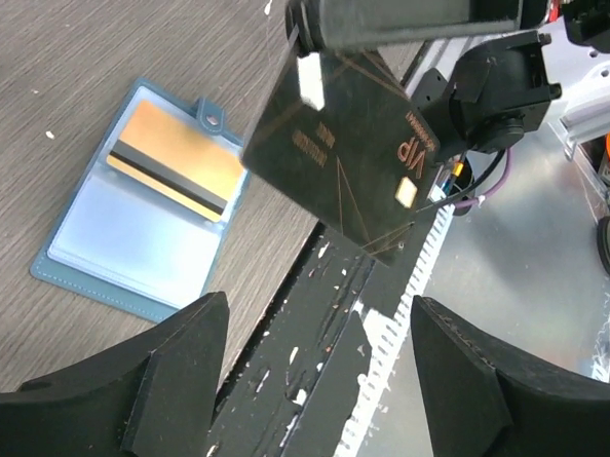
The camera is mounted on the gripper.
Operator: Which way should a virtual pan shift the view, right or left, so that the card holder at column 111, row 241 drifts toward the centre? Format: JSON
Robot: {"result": "left"}
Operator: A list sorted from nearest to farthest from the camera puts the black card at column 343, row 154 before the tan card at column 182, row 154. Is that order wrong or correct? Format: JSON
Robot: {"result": "correct"}
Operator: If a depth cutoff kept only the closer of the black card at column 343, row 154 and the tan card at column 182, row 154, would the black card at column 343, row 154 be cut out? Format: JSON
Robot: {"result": "no"}
